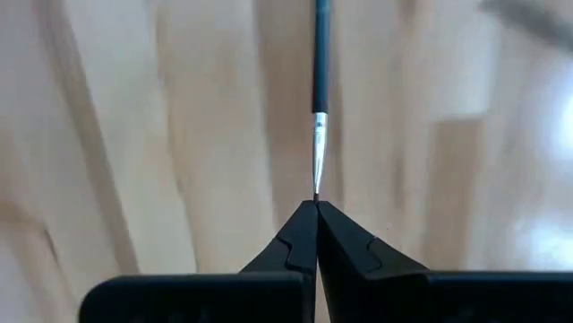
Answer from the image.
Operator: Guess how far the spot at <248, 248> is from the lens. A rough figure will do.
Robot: Roughly 19 centimeters
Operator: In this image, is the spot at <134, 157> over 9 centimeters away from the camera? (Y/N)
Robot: Y
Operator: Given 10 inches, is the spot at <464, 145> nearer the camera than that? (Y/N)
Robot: Y
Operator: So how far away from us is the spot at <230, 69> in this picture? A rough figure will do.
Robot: Roughly 15 centimeters
